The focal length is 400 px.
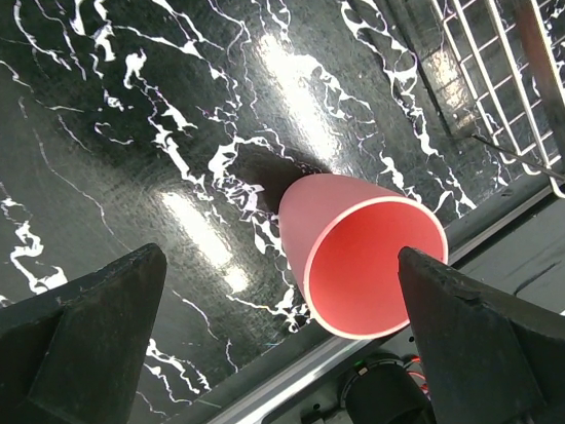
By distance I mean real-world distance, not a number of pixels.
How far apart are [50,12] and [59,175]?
92mm

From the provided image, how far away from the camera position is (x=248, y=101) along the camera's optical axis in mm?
260

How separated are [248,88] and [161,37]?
59 millimetres

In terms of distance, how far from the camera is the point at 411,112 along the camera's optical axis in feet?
0.956

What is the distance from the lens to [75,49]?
22.8 cm

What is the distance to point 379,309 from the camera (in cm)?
22.2

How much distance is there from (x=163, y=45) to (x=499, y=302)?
0.225 metres

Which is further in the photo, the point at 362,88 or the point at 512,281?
the point at 512,281

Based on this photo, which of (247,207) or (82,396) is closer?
(82,396)

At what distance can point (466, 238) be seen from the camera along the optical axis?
34.3 centimetres

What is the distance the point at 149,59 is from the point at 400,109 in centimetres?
17.4

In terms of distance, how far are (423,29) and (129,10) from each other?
0.633ft

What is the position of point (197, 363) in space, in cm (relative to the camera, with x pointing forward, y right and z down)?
(31.3, -6.6, 11.8)

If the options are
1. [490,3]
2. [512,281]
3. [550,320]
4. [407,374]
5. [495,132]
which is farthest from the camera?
[512,281]

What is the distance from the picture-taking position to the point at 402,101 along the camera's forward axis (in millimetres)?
287

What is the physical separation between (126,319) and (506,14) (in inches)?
12.73

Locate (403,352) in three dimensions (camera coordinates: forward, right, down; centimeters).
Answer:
(35.5, 10.7, 12.5)

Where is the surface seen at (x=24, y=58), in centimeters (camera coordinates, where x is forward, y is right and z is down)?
(22.3, -14.5, -8.7)

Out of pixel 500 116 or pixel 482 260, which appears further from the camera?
pixel 482 260

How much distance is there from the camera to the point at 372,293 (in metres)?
0.233

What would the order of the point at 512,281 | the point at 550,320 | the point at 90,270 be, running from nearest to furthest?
the point at 550,320
the point at 90,270
the point at 512,281

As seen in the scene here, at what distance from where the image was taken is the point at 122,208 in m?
0.262

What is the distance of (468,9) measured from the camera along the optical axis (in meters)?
0.279
